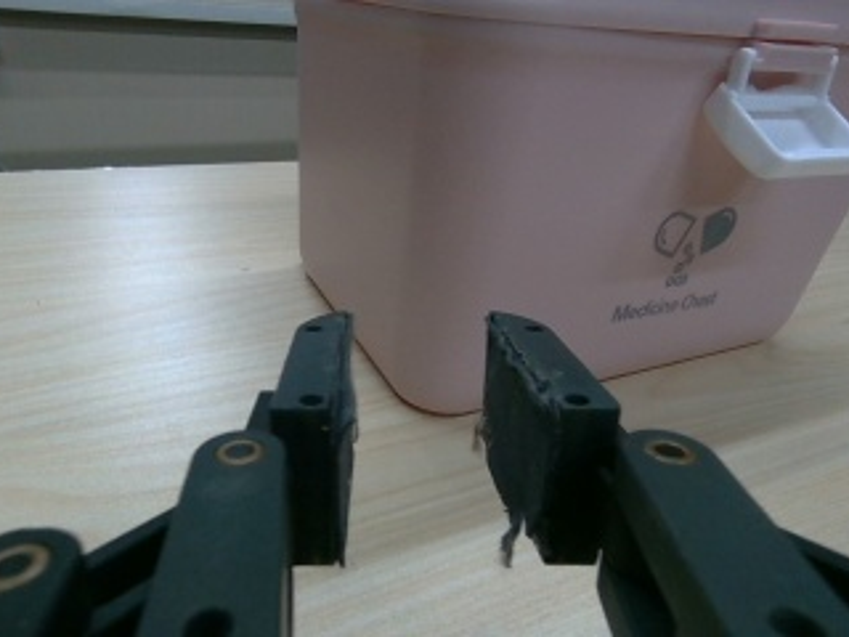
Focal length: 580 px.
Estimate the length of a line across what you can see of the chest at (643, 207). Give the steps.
Physical size ≈ 23.0 cm
Opposite edges: (301, 207), (847, 207)
Size in the image = 847 − 301 = 546 px
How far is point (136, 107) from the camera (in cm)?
140.7
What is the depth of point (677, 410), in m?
0.224
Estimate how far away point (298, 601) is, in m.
0.139
